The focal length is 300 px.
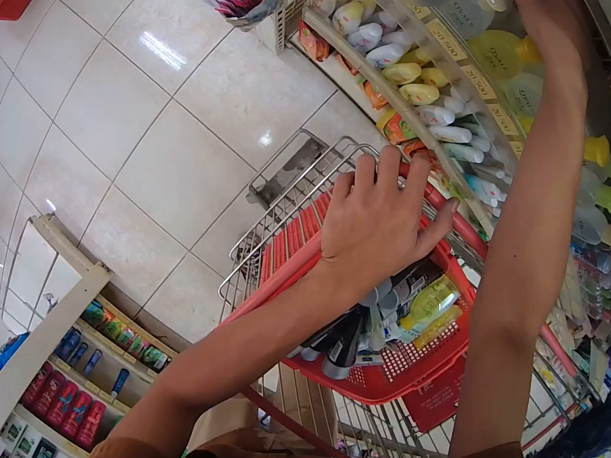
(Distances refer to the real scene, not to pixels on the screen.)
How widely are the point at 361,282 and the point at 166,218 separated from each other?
0.872m

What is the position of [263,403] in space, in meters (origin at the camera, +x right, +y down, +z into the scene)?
(-0.049, 0.221, 0.328)

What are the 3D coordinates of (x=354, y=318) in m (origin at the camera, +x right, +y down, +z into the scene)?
(0.065, 0.119, 0.383)

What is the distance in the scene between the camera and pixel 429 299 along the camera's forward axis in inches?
18.43

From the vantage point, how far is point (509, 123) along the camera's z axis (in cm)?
29.0

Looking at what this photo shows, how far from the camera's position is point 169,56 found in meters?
0.759

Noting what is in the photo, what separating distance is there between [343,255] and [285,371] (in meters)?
0.534

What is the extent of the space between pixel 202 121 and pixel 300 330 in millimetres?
801

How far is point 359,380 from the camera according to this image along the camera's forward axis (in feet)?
1.782

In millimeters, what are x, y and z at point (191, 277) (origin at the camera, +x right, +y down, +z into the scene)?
(-417, 181, 1039)

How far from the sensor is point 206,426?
44.6 centimetres

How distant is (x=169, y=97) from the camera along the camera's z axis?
81.2cm

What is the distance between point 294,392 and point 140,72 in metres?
1.028

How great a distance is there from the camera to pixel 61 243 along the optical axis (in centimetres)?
83.8

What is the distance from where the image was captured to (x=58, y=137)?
30.18 inches

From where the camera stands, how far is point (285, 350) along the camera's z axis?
0.882 feet

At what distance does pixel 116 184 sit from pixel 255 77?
59.7cm

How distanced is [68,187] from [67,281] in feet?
1.138
